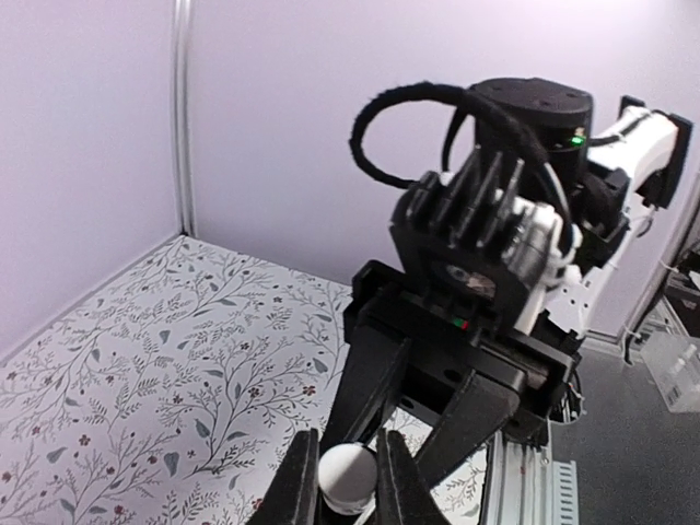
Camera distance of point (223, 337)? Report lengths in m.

Its depth is about 0.552 m.

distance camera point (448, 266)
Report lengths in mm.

84 mm or so.

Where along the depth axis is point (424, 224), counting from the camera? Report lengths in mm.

75 mm.

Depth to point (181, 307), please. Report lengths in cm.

The camera is 59.5 cm from point (181, 307).

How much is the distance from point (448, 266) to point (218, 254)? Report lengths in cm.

roughly 73.4 cm

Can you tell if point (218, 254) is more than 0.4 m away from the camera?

Yes

